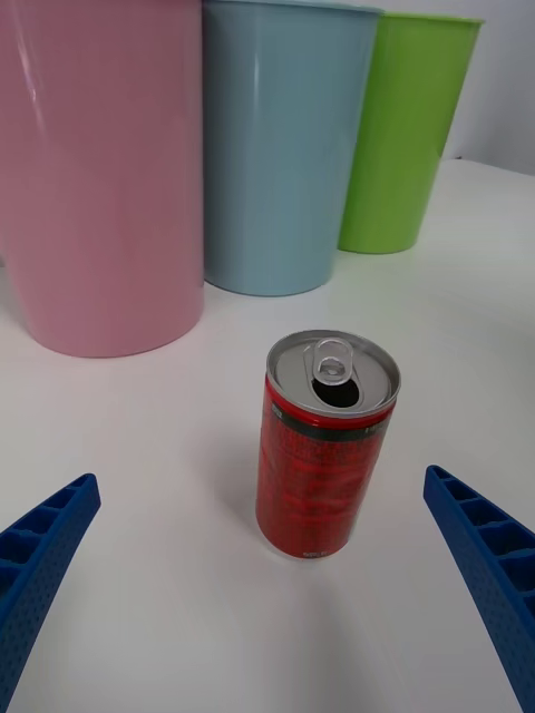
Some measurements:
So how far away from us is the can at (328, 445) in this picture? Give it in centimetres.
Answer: ~16 centimetres
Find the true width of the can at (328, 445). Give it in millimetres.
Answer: ~51 millimetres
